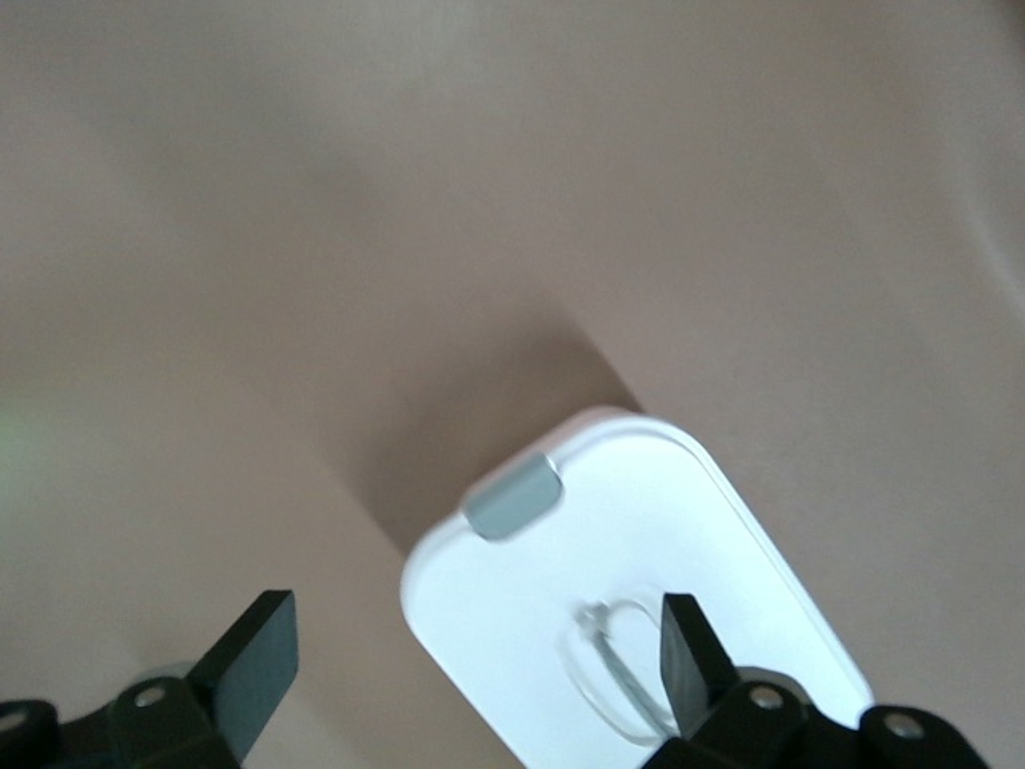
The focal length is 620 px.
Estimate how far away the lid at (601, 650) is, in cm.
43.8
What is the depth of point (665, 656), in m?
0.144
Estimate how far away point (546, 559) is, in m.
0.412
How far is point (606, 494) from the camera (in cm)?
40.2
